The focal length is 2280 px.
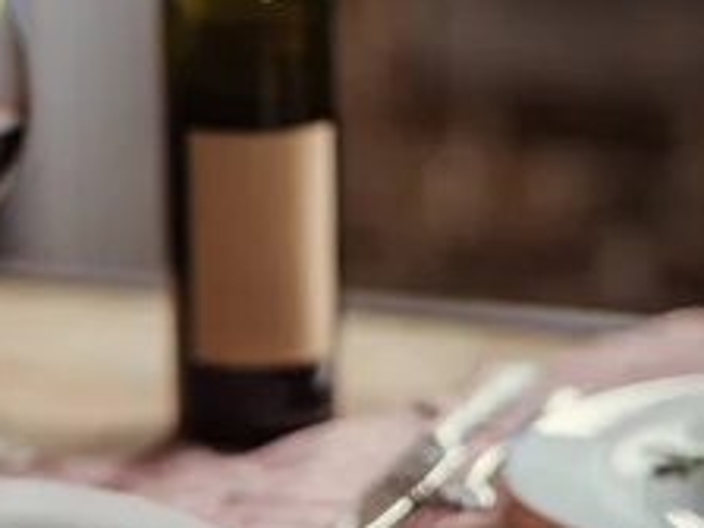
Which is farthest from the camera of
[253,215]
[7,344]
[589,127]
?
[589,127]

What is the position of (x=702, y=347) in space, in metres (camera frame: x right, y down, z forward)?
(0.21, 0.05, 1.37)

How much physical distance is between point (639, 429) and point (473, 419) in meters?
0.11

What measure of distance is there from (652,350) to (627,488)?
0.88ft

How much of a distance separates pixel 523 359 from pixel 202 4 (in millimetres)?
306

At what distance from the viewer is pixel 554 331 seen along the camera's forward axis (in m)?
1.44

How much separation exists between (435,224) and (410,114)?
0.15 m

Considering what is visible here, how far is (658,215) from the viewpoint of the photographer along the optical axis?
278 cm

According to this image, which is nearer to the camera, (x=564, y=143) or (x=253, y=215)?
(x=253, y=215)

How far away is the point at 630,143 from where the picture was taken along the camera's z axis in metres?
2.77

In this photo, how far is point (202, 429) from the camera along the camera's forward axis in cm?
123

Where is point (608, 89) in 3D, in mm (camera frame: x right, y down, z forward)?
(306, -209, 2759)

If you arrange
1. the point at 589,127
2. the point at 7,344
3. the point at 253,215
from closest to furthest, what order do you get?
the point at 253,215 → the point at 7,344 → the point at 589,127

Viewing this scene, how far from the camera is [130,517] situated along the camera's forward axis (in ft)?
3.36

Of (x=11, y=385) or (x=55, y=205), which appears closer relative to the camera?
(x=11, y=385)

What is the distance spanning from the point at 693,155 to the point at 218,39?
61.8 inches

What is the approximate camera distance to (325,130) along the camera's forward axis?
1208 mm

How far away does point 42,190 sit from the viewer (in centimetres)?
297

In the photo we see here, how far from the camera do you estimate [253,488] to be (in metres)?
1.14

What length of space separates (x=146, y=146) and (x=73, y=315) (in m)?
1.53

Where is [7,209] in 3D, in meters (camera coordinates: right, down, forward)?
(-0.44, -0.07, 2.91)

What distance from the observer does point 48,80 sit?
9.77 feet

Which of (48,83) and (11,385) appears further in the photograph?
(48,83)
